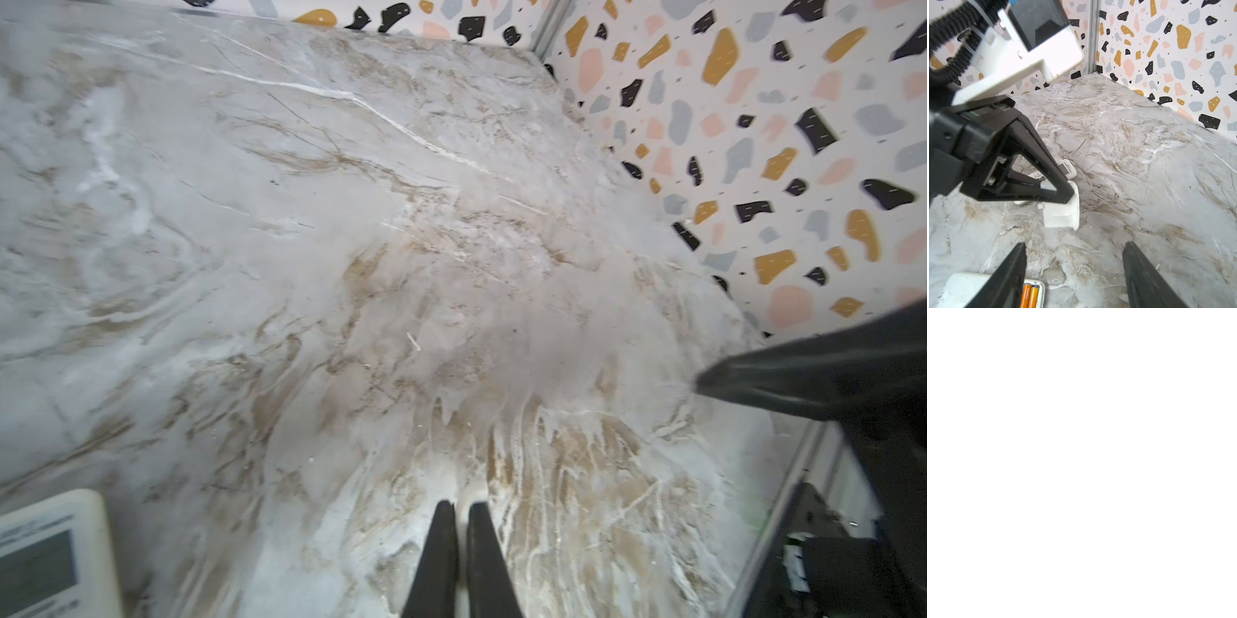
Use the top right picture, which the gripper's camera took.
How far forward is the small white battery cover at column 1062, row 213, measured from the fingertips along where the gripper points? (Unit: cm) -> 6.0 centimetres.
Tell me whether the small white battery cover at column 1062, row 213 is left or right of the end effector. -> Left.
